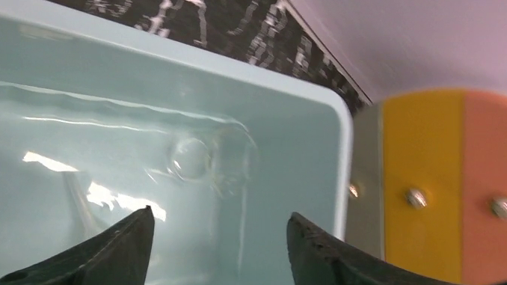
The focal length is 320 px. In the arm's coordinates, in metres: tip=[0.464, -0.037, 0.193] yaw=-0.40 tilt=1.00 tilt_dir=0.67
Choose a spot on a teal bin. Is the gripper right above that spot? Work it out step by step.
Teal bin: pixel (84, 120)
Where the gripper would land: (105, 189)
Error right in the image: about -0.017 m
Error up in the image: about 0.058 m
Image right, in the arm's axes = (cos(yaw), sin(yaw)) = (cos(-0.40), sin(-0.40)) = (0.921, -0.389)
Image up, in the arm's axes = (-sin(yaw), cos(yaw)) = (0.389, 0.921)
Move = error right * image right + error up * image up = -0.017 * (0.921, -0.389) + 0.058 * (0.389, 0.921) = (0.007, 0.060) m
New position = tip + move = (0.464, -0.037) + (0.007, 0.060) = (0.471, 0.023) m
Distance to move = sqrt(0.007^2 + 0.060^2) = 0.060 m
Lined up (within 0.02 m)? 0.060 >= 0.02, so no
